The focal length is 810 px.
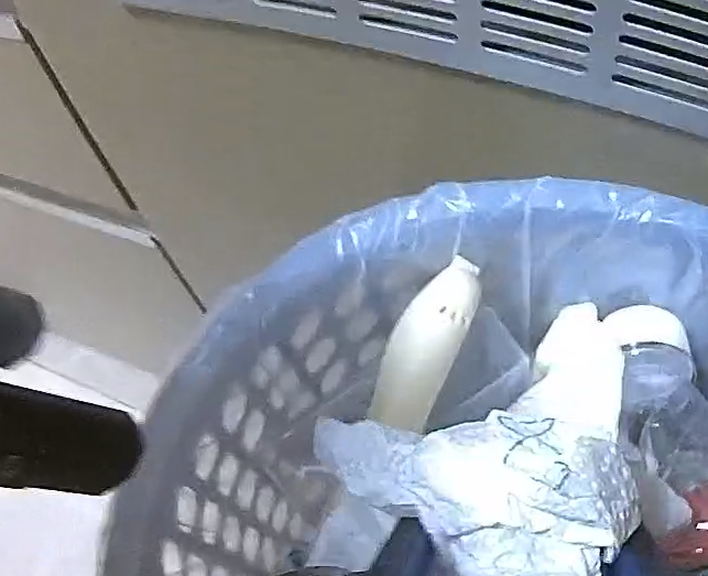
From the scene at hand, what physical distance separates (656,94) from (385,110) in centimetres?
9.3

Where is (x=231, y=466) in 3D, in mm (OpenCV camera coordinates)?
(-36, 51, 236)

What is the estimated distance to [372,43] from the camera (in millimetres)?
238

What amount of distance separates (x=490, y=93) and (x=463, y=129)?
2.2 centimetres

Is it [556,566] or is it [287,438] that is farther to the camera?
[287,438]

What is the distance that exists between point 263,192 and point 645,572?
11.01 inches

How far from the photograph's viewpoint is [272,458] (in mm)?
247

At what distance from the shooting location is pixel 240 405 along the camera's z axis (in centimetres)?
23.5

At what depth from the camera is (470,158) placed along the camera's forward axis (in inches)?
10.70

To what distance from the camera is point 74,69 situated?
1.078 ft

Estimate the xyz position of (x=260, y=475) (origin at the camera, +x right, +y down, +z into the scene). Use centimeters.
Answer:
(-2.9, 5.6, 24.4)

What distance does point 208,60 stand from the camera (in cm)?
28.4

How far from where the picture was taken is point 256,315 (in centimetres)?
23.3

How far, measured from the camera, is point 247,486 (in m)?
0.24

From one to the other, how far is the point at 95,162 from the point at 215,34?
16.2 centimetres

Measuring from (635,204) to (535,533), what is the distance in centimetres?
13.5

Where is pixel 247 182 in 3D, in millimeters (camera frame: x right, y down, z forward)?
(-47, -45, 354)

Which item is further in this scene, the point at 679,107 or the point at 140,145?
the point at 140,145

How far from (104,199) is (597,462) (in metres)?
0.37

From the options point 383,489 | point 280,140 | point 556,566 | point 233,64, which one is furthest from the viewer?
point 280,140

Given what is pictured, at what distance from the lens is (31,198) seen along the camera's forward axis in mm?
499

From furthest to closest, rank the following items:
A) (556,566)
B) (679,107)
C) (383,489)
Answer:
1. (679,107)
2. (383,489)
3. (556,566)

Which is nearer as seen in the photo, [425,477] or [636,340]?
[425,477]
